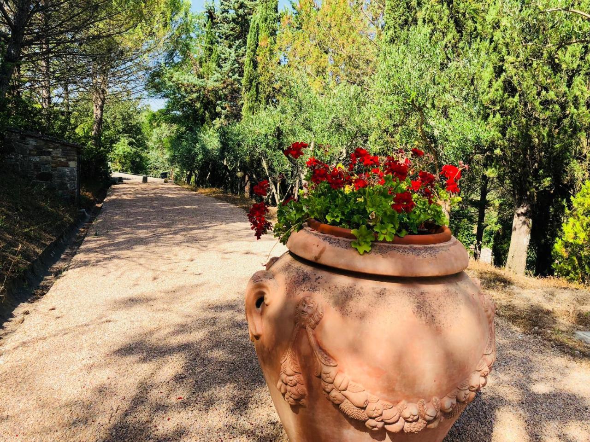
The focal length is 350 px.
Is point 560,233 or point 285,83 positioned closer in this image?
point 560,233

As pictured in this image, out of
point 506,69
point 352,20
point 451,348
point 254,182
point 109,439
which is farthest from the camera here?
point 254,182

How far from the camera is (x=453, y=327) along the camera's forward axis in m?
1.70

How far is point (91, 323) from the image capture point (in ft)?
13.1

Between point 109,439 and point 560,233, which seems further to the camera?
point 560,233

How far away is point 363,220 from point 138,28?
19454 mm

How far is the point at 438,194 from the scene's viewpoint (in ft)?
13.5

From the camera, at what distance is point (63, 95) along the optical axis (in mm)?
17844

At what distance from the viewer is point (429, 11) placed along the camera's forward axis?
938 centimetres

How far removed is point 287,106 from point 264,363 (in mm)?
11430

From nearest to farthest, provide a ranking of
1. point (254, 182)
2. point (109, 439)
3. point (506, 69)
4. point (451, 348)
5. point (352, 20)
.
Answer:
point (451, 348) < point (109, 439) < point (506, 69) < point (352, 20) < point (254, 182)

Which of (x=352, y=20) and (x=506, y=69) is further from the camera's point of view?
(x=352, y=20)

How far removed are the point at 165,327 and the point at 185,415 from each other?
1.51 meters

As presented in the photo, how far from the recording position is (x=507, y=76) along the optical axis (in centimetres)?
727

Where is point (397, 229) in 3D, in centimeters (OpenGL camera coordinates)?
(55, -5, -191)

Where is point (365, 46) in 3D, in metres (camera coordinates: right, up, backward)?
(2.48, 6.17, -12.52)

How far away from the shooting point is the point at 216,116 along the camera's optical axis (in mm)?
22375

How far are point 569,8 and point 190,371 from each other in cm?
733

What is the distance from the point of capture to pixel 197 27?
83.0 feet

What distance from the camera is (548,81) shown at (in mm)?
6871

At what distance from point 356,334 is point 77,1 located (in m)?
13.4

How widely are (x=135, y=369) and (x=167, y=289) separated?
2.05 meters

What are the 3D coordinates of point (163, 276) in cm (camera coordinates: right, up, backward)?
(-208, -89, -562)
